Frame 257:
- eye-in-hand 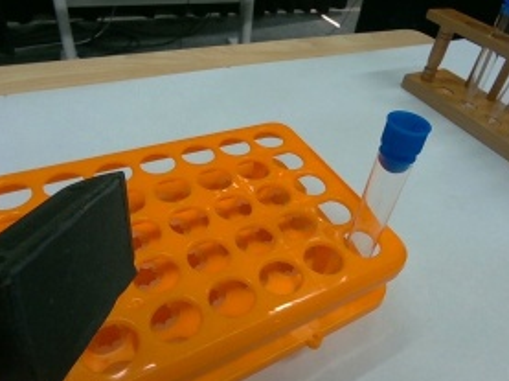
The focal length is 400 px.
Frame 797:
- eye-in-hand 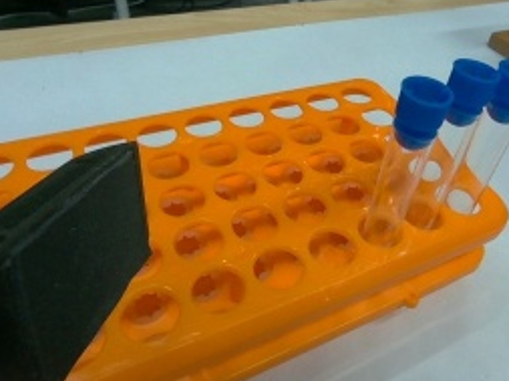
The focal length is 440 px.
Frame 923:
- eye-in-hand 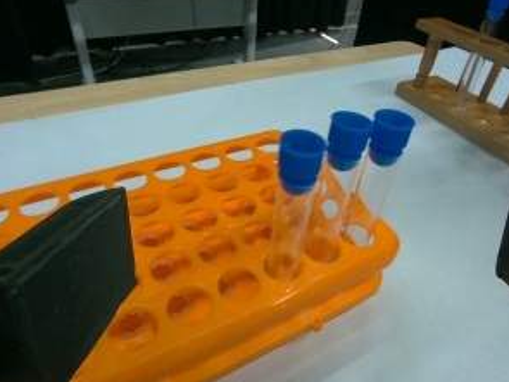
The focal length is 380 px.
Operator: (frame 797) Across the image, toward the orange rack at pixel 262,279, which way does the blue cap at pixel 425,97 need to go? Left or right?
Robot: Left.
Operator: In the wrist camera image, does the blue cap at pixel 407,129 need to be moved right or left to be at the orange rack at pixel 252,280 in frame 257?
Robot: Left.
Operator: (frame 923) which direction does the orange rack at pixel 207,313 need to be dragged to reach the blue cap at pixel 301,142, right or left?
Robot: Right.
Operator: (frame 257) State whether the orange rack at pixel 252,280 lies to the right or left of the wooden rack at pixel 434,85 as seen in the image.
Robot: Left.
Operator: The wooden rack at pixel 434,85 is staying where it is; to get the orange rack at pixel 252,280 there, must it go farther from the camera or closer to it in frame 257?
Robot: Farther.
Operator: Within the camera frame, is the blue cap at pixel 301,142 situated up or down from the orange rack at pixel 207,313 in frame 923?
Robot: Up.
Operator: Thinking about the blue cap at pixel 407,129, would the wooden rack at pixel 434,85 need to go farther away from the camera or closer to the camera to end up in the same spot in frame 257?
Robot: Closer.
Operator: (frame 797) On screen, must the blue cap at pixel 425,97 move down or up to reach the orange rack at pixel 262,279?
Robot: Down.
